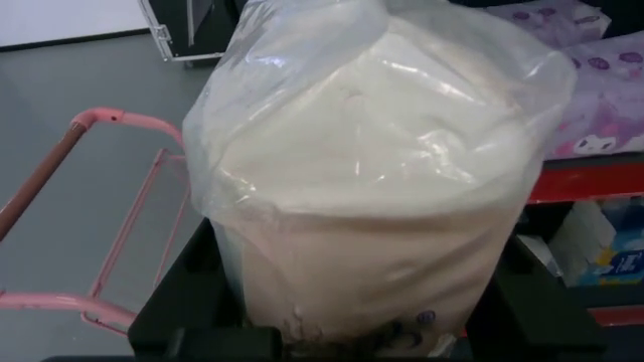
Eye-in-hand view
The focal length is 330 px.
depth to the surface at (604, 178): 36.3cm.
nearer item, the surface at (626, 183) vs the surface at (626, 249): The surface at (626, 183).
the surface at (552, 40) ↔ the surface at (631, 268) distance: 52.4cm.
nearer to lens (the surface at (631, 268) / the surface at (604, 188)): The surface at (604, 188).
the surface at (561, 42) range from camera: 39.6cm.
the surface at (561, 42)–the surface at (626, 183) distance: 18.0cm.
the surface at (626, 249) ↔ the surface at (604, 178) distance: 34.3cm.
